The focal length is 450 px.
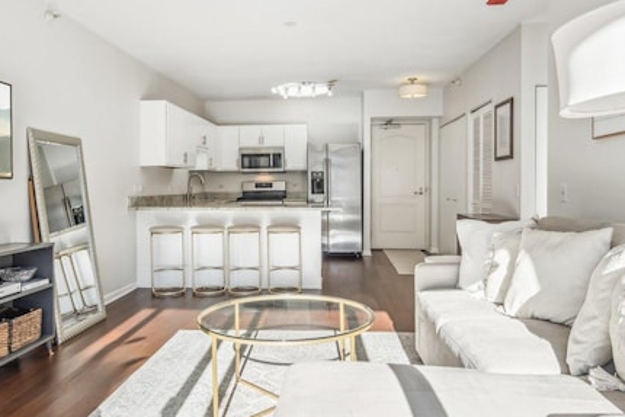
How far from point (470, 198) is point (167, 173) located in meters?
3.89

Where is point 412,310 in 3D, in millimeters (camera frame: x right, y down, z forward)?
(883, 906, 4120)

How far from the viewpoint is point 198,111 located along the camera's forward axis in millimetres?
7183

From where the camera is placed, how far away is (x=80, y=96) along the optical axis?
12.5ft

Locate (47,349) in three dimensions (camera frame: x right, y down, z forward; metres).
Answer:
(-1.82, 0.96, 3.05)

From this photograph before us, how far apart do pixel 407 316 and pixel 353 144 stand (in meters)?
3.62

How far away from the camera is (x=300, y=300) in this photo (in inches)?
111

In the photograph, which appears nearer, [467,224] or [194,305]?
[467,224]

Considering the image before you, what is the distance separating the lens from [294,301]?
9.18 feet

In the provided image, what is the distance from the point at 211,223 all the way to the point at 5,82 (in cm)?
256

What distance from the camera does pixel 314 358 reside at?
2.87 meters

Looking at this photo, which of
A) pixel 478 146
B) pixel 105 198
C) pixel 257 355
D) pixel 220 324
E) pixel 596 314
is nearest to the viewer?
pixel 596 314

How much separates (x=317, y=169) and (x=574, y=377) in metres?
5.57

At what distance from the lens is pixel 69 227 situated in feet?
11.5

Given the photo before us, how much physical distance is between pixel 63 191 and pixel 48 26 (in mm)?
1275

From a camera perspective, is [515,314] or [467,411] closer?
[467,411]

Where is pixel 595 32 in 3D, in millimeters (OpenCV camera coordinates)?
(651, -407, 1058)

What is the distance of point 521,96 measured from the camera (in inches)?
157

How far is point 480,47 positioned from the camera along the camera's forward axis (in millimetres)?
4729

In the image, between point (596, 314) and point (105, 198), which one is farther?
point (105, 198)

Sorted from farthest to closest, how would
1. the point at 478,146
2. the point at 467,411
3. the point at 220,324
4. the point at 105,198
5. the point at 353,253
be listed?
the point at 353,253
the point at 478,146
the point at 105,198
the point at 220,324
the point at 467,411

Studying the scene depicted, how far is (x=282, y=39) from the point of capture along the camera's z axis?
438 cm

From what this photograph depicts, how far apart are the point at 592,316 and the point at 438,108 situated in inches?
222
